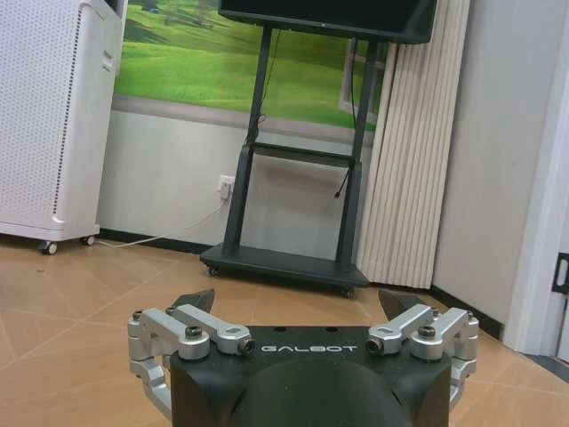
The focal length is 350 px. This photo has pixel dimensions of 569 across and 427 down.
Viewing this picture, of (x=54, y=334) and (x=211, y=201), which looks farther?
(x=211, y=201)

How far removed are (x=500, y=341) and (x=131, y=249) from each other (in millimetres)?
1601

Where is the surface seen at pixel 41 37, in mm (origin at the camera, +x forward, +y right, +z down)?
(1329, -916, -687)

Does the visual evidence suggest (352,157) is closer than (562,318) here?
No

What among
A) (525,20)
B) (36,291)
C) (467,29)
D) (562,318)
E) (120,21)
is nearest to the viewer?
(36,291)

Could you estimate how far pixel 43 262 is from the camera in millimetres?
1254

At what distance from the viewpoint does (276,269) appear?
1393 mm

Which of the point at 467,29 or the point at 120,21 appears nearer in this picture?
the point at 120,21

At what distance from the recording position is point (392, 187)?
1.684 m

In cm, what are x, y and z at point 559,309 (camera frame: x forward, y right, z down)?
(108.0, 87.7, 29.1)

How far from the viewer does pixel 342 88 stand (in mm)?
1812

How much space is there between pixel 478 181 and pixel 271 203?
968mm

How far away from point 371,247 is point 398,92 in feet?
2.512

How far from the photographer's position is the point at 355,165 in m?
1.574

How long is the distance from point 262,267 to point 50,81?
1097 mm

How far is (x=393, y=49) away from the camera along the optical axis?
169.4 centimetres

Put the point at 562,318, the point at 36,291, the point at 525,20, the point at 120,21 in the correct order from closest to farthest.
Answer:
the point at 36,291, the point at 562,318, the point at 525,20, the point at 120,21

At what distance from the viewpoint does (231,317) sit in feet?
3.310

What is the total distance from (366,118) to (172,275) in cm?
122.1

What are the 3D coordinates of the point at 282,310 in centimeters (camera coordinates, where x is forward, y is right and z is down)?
(115.1, 0.9, 31.0)

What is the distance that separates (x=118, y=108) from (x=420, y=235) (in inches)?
66.22

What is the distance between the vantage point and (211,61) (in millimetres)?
1814

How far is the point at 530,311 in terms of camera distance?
42.42 inches
